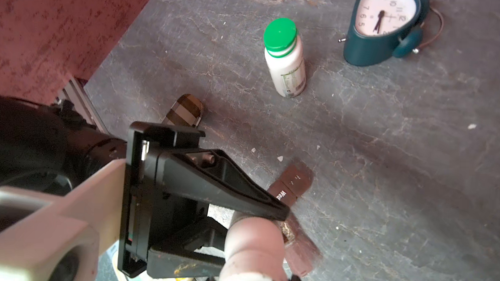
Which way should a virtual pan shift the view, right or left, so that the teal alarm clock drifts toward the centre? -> Right
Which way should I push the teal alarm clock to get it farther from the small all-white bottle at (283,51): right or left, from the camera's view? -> Right
